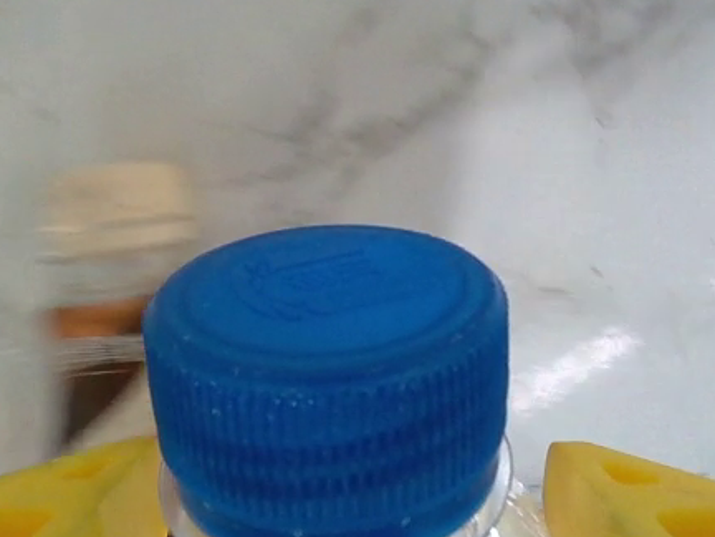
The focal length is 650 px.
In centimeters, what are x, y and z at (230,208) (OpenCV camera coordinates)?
(-3.2, -1.5, 16.3)

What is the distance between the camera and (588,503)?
3.15 inches

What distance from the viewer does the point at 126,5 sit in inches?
6.00

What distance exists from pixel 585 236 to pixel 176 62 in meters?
0.105

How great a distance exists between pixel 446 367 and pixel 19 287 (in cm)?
15.3

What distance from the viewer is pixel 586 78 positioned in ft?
0.456

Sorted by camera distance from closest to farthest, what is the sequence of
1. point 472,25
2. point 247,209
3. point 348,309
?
point 348,309
point 472,25
point 247,209

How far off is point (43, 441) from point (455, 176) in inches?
5.66

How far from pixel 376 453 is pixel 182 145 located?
4.47 inches

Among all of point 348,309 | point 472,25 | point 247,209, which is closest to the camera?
point 348,309

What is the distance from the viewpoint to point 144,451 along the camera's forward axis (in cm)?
8.7

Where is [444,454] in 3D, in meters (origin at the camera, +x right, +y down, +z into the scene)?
(0.009, 0.020, 0.073)

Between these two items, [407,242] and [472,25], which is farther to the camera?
[472,25]

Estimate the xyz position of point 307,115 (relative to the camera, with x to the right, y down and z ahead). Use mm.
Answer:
(-12, -36, 152)

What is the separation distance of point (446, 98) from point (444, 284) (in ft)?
0.251

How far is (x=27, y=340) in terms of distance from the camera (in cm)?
18.6

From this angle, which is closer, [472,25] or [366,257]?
[366,257]

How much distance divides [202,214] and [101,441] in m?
0.058

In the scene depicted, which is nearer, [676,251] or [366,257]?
[366,257]

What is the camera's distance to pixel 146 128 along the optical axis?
161 millimetres

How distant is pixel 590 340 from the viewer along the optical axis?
0.156 meters

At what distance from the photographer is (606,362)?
157 millimetres

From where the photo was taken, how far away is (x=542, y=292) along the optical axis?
0.155 metres
